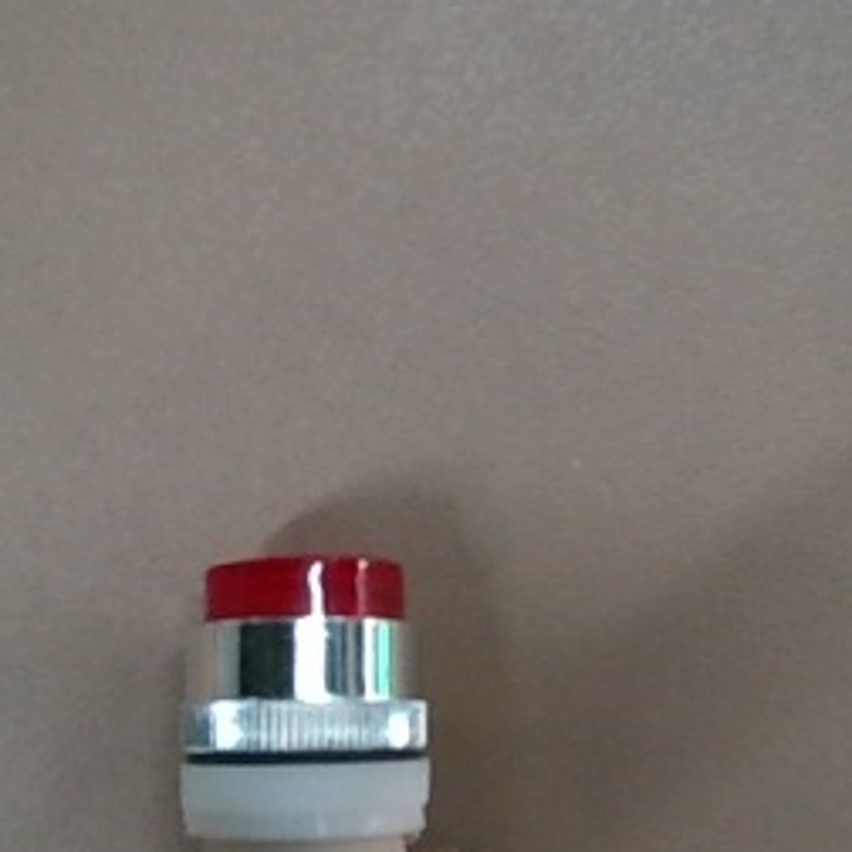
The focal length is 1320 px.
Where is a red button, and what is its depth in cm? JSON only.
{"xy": [255, 589], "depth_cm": 14.0}
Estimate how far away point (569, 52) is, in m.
0.150
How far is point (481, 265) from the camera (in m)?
0.154
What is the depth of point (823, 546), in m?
0.159
